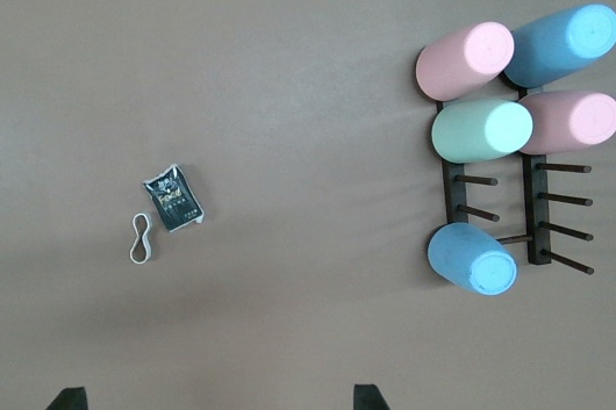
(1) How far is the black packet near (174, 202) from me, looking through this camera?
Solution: Somewhere near 23.3 in.
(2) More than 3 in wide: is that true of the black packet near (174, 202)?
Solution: No
